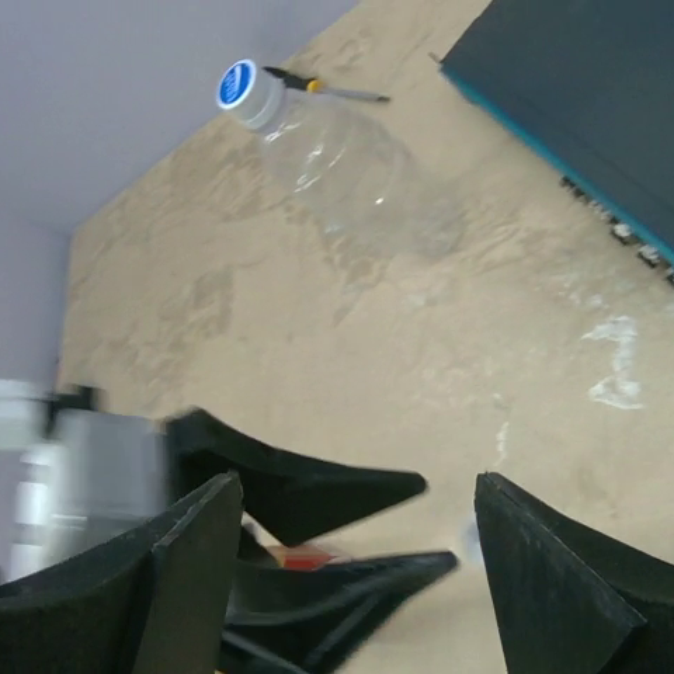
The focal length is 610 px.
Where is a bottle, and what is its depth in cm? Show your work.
Position in the image: (333, 157)
Opposite edges: (299, 199), (378, 122)
Apparent size = √((378 - 299)² + (199 - 122)²) = 110 px
Physical size ≈ 6.8 cm
Distance from the camera = focal length · physical size / apparent size = 610 · 6.8 / 110 = 37.7 cm
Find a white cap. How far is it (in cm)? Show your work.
Position in the image: (250, 91)
Opposite edges: (222, 76), (277, 112)
Apparent size = √((277 - 222)² + (112 - 76)²) = 66 px
Physical size ≈ 3.6 cm
Distance from the camera = focal length · physical size / apparent size = 610 · 3.6 / 66 = 33.3 cm
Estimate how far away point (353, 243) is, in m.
0.55
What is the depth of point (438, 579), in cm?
26.5
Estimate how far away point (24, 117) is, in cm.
73.8
